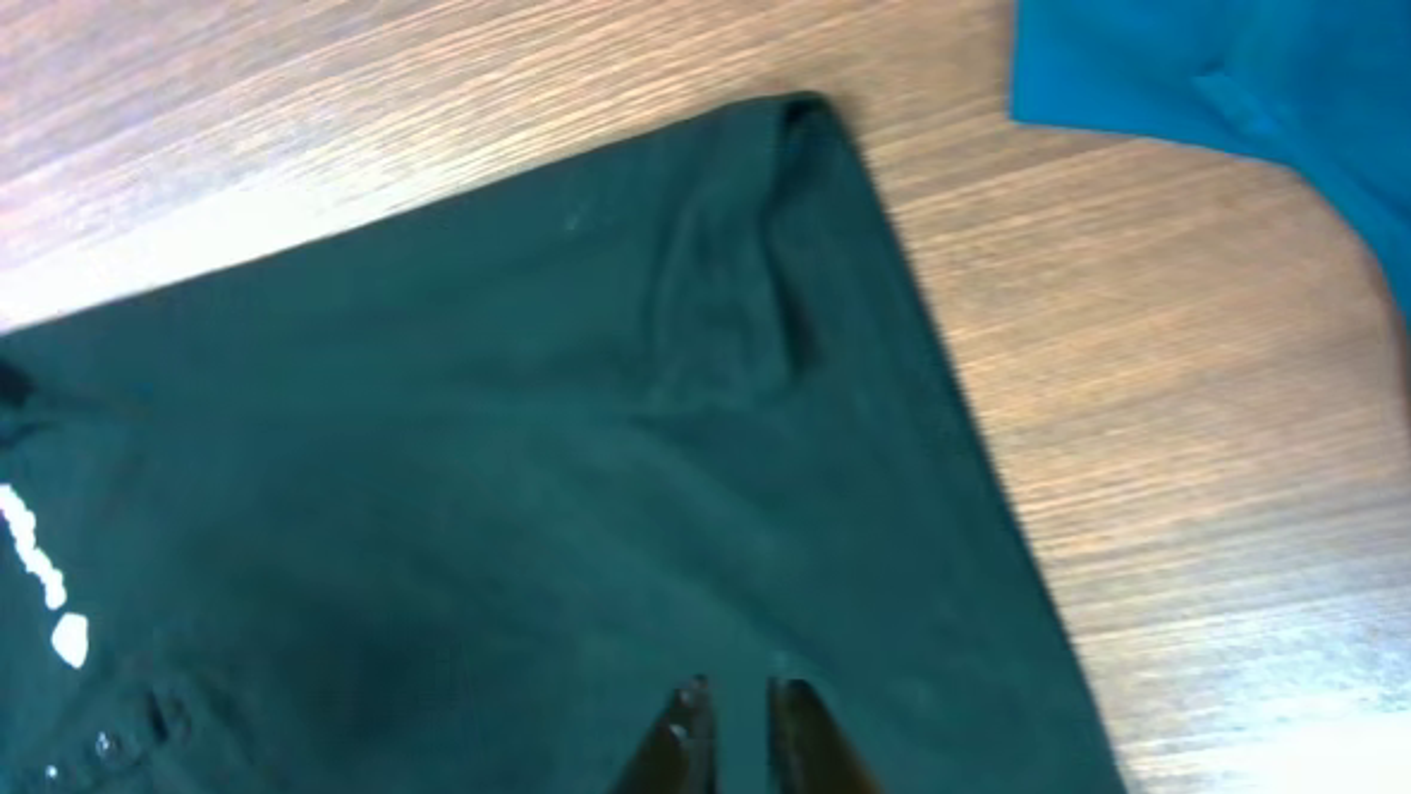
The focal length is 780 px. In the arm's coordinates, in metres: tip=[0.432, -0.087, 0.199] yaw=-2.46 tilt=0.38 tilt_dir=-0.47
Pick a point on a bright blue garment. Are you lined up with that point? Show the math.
Bright blue garment: pixel (1369, 92)
Going straight down, the gripper lands at: (846, 473)
Offset right in the picture ≈ 0.166 m
Offset up in the picture ≈ 0.129 m
Picture right, in the arm's axes = (cos(yaw), sin(yaw)) = (cos(-2.46), sin(-2.46)) = (-0.777, -0.630)
Picture up, in the arm's axes = (-sin(yaw), cos(yaw)) = (0.630, -0.777)
Move = offset right × picture right + offset up × picture up = 0.166 × (-0.777, -0.630) + 0.129 × (0.630, -0.777) = (-0.048, -0.205) m
Target = tip + move = (0.432, -0.087) + (-0.048, -0.205) = (0.384, -0.292) m
Length of the move = √((-0.048)² + (-0.205)²) = 0.211 m
Lined up (within 0.02 m)? 0.211 ≥ 0.02, so no
